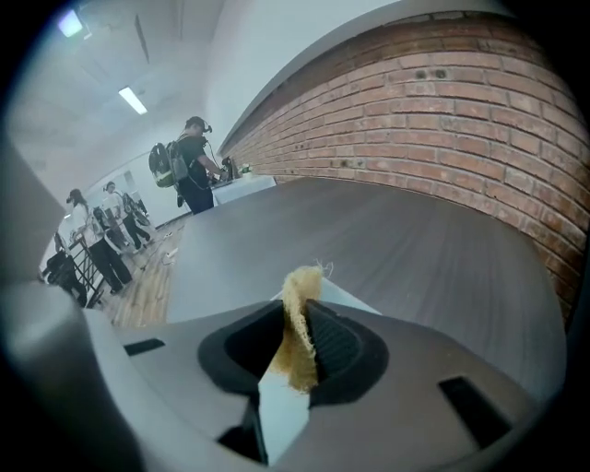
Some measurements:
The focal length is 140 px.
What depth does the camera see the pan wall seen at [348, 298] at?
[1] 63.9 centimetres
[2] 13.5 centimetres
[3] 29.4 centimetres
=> 2
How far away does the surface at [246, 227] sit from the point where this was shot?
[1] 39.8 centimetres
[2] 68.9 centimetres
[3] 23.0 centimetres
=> 1
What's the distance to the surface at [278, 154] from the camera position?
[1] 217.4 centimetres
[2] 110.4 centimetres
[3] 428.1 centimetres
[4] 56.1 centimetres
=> 2
